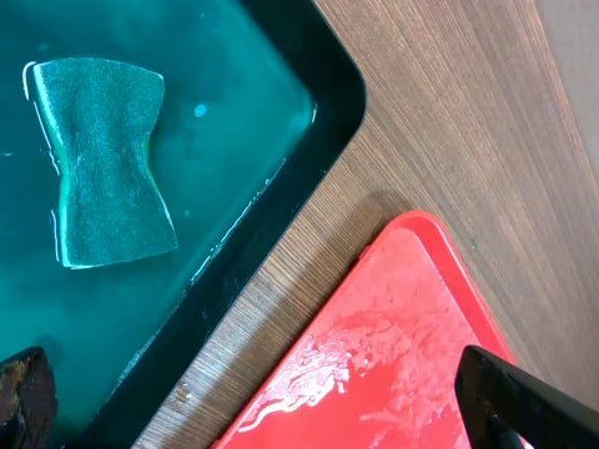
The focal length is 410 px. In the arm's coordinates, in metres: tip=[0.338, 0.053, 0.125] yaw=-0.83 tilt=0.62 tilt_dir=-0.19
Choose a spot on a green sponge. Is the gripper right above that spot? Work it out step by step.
Green sponge: pixel (97, 95)
Where the gripper would land: (124, 266)
Offset right in the picture ≈ -0.016 m
Offset up in the picture ≈ 0.081 m
Picture right, in the arm's axes = (cos(yaw), sin(yaw)) = (cos(-0.83), sin(-0.83)) = (0.675, -0.738)
Picture up, in the arm's axes = (-sin(yaw), cos(yaw)) = (0.738, 0.675)
Move = offset right × picture right + offset up × picture up = -0.016 × (0.675, -0.738) + 0.081 × (0.738, 0.675) = (0.049, 0.066) m
Goal = tip + move = (0.338, 0.053) + (0.049, 0.066) = (0.387, 0.119) m
Length of the move = √(0.049² + 0.066²) = 0.082 m
Lined up (within 0.02 m)? 0.082 ≥ 0.02, so no
